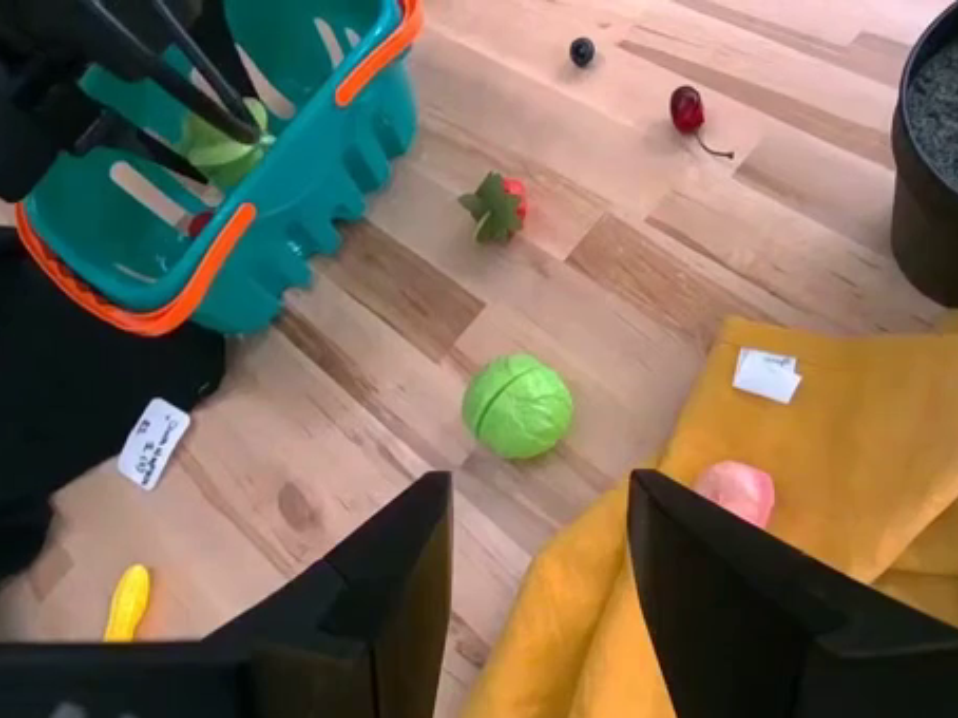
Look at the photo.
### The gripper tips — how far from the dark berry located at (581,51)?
roughly 15.1 inches

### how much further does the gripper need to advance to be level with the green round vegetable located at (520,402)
roughly 7.8 inches

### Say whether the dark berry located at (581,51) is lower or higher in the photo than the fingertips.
higher

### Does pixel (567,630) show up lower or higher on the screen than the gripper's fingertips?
lower

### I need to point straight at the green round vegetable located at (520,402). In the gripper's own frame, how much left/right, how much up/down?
right: 0.2 inches, down: 2.5 inches

